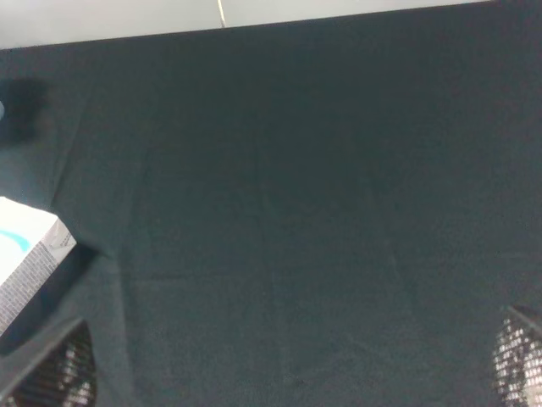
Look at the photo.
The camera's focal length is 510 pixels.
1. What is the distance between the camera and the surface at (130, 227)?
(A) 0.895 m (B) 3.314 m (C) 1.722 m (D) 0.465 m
(D)
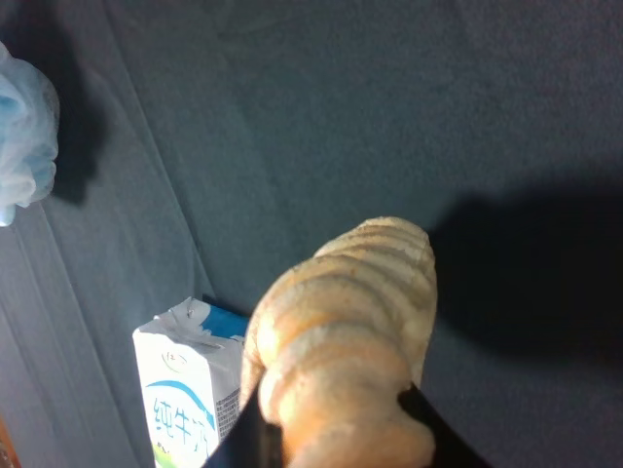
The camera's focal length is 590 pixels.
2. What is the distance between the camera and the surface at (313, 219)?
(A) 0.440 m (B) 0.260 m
(B)
